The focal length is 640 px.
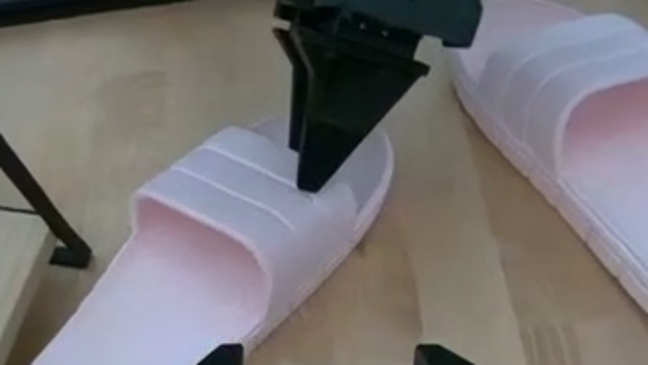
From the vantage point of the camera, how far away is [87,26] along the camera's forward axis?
479mm

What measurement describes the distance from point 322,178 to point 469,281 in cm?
10.1

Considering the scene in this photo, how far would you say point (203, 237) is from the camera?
0.33m

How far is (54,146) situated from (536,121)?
0.30 metres

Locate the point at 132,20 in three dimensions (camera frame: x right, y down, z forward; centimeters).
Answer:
(-14.4, -12.0, 48.1)

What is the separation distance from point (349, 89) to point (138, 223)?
131 millimetres

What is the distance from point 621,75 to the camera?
13.12 inches

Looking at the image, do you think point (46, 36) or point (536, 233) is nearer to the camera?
point (536, 233)

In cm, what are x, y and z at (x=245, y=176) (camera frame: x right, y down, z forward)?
(-4.1, -0.3, 32.8)

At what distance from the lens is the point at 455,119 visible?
408 mm

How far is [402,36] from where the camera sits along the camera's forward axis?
273 millimetres

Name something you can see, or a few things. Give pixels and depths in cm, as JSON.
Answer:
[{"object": "slide", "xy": [209, 279], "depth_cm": 32.3}]

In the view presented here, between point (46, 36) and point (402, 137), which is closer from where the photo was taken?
point (402, 137)

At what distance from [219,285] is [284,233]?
4.6 cm

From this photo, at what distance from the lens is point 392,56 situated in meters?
0.28

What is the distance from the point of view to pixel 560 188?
346 mm

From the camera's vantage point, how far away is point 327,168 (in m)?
0.30

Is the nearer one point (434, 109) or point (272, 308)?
point (272, 308)
